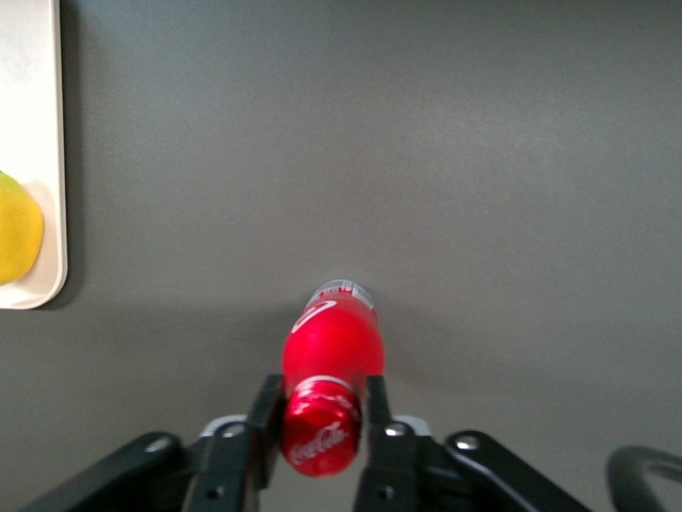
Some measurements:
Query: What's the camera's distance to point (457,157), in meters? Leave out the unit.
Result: 0.300
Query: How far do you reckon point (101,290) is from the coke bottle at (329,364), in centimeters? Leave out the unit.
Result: 24.3
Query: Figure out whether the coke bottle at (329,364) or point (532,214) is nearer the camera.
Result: coke bottle at (329,364)
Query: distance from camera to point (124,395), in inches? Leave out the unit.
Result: 12.7
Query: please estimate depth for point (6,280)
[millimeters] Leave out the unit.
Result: 291
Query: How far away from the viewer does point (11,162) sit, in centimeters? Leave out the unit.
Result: 30.8
